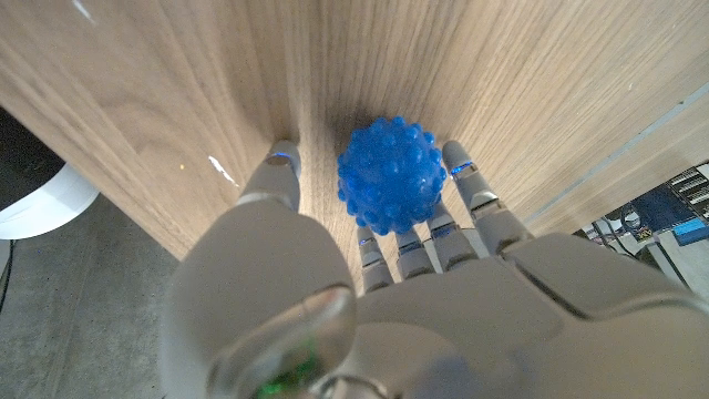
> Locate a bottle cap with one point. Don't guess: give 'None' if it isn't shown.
None
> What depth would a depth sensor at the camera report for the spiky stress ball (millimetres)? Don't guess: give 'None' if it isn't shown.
111
